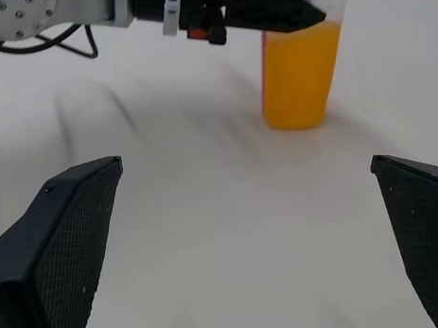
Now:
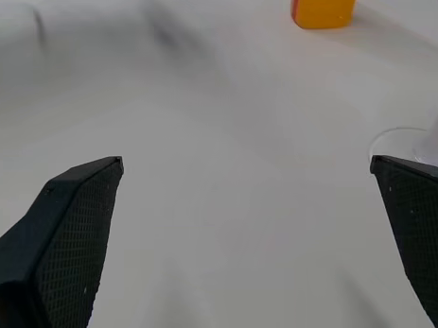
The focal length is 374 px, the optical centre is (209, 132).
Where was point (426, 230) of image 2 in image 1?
on the gripper
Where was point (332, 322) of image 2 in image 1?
out of view
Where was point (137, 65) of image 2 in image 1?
hidden
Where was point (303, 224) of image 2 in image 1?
out of view
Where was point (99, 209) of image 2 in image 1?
on the gripper
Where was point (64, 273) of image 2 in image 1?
on the gripper
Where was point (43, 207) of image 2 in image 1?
on the gripper
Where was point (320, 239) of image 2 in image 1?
out of view
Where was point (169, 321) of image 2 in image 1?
out of view
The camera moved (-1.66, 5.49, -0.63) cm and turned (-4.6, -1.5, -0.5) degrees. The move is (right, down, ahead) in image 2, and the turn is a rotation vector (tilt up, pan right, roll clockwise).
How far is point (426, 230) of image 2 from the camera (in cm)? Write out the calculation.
Same point in image 1: it moves with the camera, so can't triangulate
Depth ≈ 7.9 cm
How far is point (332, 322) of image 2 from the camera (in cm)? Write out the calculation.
Same point in image 1: out of view, so can't triangulate
Depth ≈ 15.8 cm
